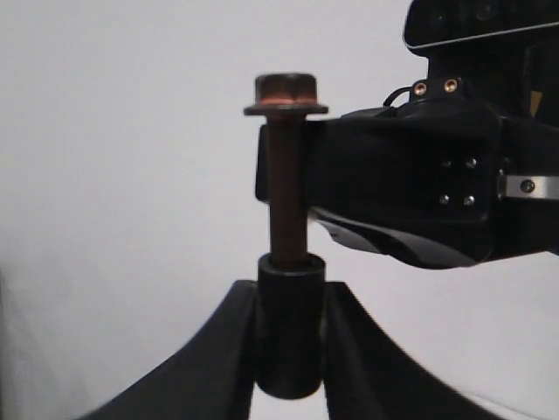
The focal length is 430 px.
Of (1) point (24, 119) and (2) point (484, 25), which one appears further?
(1) point (24, 119)

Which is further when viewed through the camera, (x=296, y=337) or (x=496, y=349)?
(x=496, y=349)

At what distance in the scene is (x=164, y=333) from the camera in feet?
3.088

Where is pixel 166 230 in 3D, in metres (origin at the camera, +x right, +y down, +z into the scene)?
(-0.230, 0.079, 0.870)

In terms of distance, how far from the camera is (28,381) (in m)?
1.200

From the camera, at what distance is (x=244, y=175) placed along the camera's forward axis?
2.489ft

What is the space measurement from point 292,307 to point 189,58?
0.717m

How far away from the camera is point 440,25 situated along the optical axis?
7.21 inches

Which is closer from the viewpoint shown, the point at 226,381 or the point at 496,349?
the point at 226,381

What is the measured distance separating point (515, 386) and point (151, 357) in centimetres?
72.1

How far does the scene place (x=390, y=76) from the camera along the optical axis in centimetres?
61.6

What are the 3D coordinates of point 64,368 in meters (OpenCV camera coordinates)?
(-0.557, 0.457, 1.123)

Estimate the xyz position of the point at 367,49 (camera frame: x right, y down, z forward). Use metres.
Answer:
(0.124, -0.203, 0.620)

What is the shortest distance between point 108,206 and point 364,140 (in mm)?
900

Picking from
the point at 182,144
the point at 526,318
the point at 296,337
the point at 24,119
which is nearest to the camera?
the point at 296,337

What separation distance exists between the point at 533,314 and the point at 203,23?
67.8cm

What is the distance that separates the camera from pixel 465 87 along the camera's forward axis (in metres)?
0.144

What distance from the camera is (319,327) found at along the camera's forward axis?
0.104 metres

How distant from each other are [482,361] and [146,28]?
787mm

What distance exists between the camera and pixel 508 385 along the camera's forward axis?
2.169 ft

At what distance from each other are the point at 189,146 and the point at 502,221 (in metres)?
0.702

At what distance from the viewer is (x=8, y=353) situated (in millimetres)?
1227

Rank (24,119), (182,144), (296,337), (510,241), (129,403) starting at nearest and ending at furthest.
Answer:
(129,403)
(296,337)
(510,241)
(182,144)
(24,119)
